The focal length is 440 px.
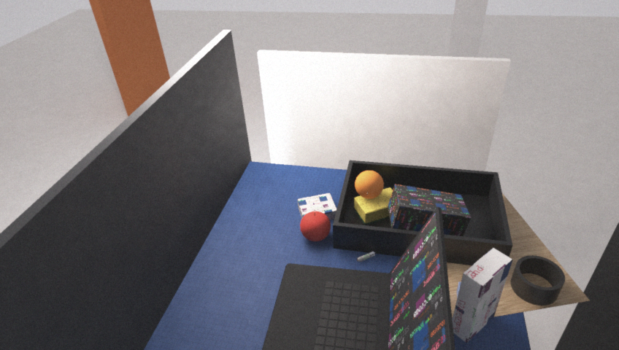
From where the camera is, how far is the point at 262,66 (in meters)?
1.406

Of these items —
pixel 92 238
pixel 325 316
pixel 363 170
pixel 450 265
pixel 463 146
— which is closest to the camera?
pixel 92 238

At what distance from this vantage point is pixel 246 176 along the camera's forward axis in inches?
50.46

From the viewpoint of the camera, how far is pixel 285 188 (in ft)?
4.029

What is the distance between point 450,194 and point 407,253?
23.8 cm

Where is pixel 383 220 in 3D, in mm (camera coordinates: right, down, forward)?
(185, 114, 1098)

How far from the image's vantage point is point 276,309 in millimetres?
891

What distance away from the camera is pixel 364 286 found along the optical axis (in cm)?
92.5

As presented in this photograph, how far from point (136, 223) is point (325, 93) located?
804 mm

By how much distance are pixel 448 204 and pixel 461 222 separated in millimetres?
49

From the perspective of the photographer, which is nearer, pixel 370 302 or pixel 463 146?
pixel 370 302

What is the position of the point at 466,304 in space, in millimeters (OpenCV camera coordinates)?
(278, 229, 776)

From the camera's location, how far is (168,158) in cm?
87.2

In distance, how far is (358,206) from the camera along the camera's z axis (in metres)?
1.098

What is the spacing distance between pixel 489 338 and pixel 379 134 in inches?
30.74

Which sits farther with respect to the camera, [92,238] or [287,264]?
[287,264]

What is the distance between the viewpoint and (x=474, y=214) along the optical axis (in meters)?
1.101
